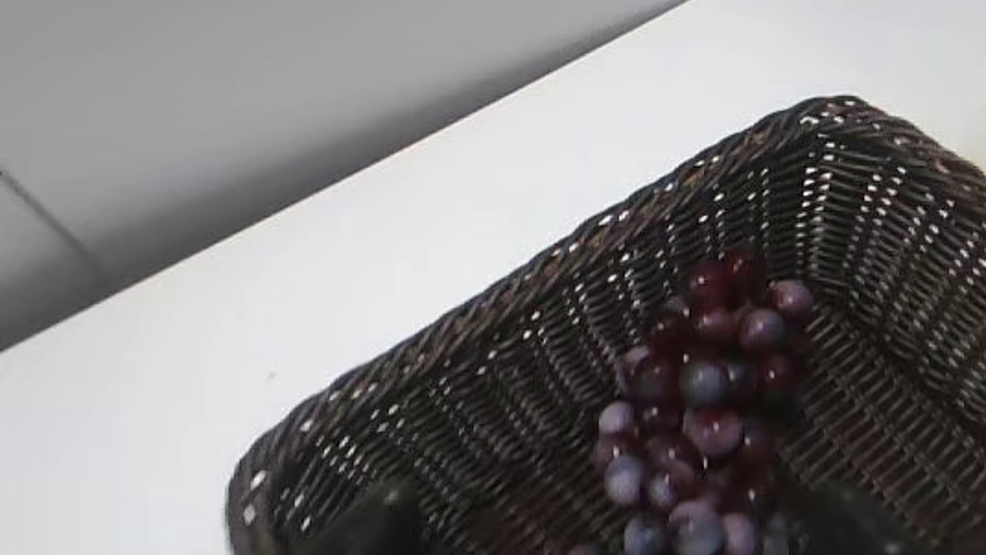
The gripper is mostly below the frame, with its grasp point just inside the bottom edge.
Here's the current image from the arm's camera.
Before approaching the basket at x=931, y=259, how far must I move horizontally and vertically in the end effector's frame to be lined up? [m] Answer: Right by 0.130 m, down by 0.036 m.
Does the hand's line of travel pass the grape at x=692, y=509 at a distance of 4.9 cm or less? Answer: No.
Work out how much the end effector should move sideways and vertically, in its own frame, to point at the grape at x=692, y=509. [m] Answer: Right by 0.032 m, down by 0.115 m.
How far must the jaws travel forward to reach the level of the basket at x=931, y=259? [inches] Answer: 9.6 in.
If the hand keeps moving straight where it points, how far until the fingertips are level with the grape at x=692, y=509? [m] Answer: 0.187 m.
